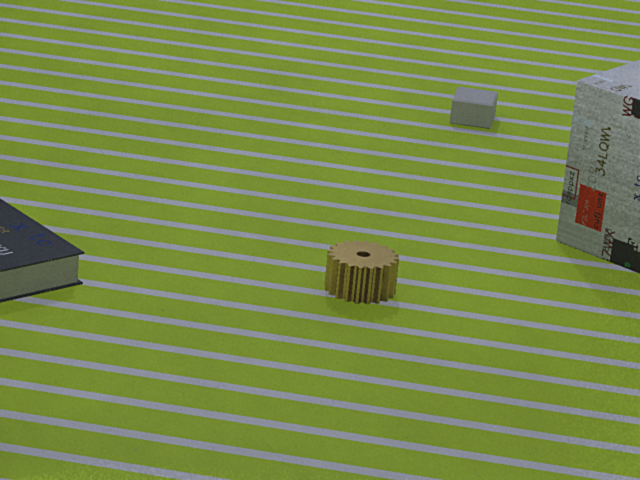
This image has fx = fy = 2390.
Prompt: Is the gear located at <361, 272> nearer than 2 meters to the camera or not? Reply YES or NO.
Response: YES

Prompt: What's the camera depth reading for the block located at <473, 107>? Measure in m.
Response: Approx. 1.40 meters

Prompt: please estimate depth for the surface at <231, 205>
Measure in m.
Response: Approx. 1.26 meters

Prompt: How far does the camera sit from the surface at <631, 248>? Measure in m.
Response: Approx. 1.22 meters

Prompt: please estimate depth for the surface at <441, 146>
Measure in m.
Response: Approx. 1.37 meters

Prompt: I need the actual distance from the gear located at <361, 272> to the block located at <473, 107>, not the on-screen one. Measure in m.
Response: Approx. 0.28 meters

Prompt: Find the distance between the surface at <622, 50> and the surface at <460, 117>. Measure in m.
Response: Approx. 0.21 meters

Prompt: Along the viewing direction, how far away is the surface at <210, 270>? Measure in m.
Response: Approx. 1.17 meters

